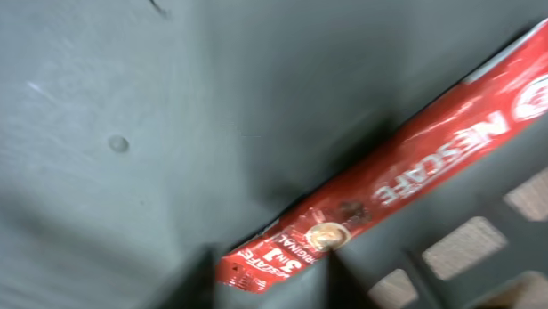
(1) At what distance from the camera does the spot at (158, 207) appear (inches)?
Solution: 4.5 in, roughly.
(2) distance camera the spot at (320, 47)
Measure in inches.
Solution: The depth is 3.5 in.
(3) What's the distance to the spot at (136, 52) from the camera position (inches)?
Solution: Roughly 3.3 in.
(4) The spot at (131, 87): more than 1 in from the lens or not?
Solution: yep
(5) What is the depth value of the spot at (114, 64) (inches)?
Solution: I'd estimate 3.4 in.
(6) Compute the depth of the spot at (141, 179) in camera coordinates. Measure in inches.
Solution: Its depth is about 4.2 in.
